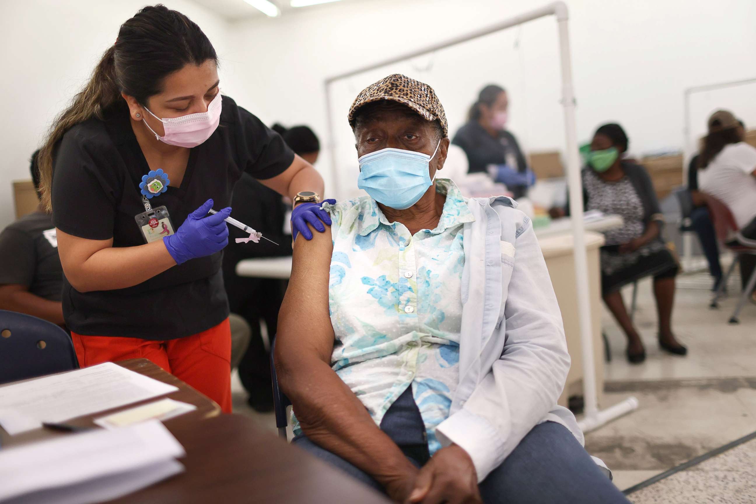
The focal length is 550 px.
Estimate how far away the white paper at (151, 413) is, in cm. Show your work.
Edges: (102, 427), (186, 403)
Physical size: about 12.2 cm
Apparent size = sqrt((186 - 102)^2 + (427 - 403)^2) = 87 px
Distance = focal length * physical size / apparent size = 550 * 12.2 / 87 = 77.1 cm
